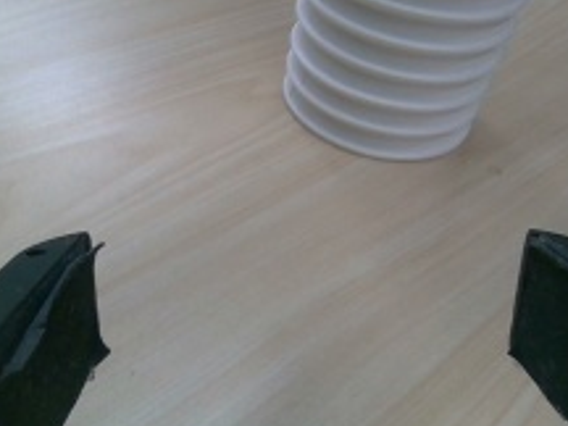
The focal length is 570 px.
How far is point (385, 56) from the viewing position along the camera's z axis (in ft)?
0.707

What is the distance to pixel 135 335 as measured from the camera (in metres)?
0.170

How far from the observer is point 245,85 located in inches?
10.61

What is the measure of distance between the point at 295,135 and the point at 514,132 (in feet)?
0.346

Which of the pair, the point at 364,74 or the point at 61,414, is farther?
the point at 364,74

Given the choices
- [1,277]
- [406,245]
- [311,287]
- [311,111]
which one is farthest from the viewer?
[311,111]

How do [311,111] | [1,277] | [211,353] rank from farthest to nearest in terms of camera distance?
1. [311,111]
2. [211,353]
3. [1,277]

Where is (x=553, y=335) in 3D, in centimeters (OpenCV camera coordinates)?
(4.1, 1.9, 9.0)

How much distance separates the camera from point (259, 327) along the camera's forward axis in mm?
178

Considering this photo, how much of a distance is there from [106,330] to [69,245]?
8.8 cm

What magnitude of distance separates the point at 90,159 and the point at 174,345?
90 mm

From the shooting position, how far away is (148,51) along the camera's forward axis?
11.01 inches

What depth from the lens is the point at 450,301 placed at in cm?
19.7

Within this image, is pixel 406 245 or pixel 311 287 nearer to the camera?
pixel 311 287

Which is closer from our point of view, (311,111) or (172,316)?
(172,316)

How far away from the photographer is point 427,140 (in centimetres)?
24.2

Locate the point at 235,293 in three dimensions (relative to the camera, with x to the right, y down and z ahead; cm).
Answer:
(-1.6, 2.6, 18.6)

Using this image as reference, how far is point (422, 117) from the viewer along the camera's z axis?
0.232m

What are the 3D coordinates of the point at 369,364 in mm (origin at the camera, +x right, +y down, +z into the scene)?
(26, 46, 175)

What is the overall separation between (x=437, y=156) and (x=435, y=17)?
6.7 centimetres

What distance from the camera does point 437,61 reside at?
8.48 inches

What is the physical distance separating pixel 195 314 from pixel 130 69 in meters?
0.139

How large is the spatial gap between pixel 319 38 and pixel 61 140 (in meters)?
0.110
